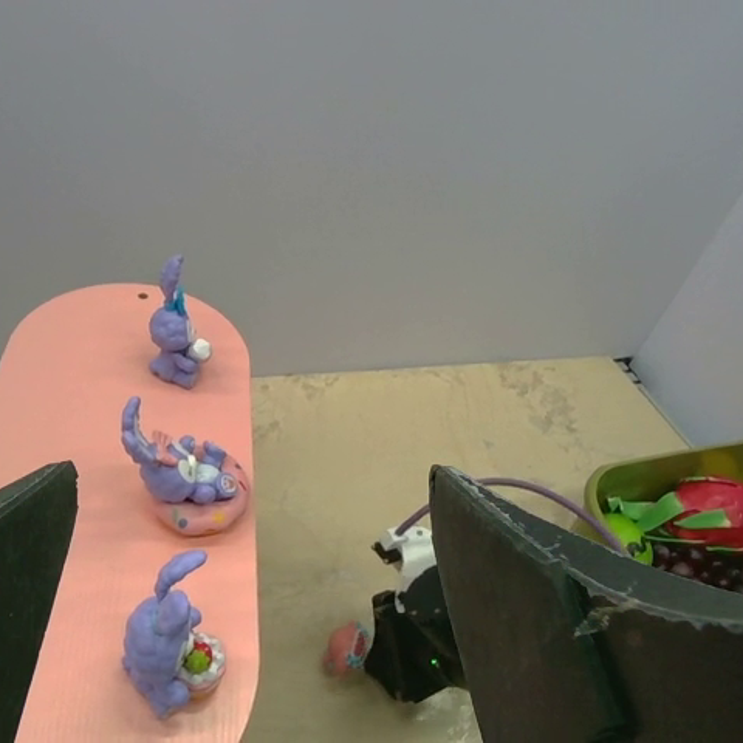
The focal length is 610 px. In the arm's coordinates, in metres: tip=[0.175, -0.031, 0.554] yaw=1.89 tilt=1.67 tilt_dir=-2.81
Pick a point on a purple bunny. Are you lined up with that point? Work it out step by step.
Purple bunny: pixel (183, 355)
Spot straight below the gripper: (226, 737)
Gap right in the image ≈ -0.046 m
Gap up in the image ≈ 0.232 m
Image right, in the arm's axes = (cos(yaw), sin(yaw)) = (cos(1.89), sin(1.89)) = (-0.314, 0.949)
Image up, in the arm's axes = (-sin(yaw), cos(yaw)) = (-0.949, -0.314)
Move = gap right · image right + gap up · image up = -0.046 · (-0.314, 0.949) + 0.232 · (-0.949, -0.314) = (-0.206, -0.117) m
Target = tip + move = (0.175, -0.031) + (-0.206, -0.117) = (-0.031, -0.148) m
Distance to move = √((-0.206)² + (-0.117)²) = 0.237 m
Lined up (within 0.02 m)? 0.237 ≥ 0.02, so no
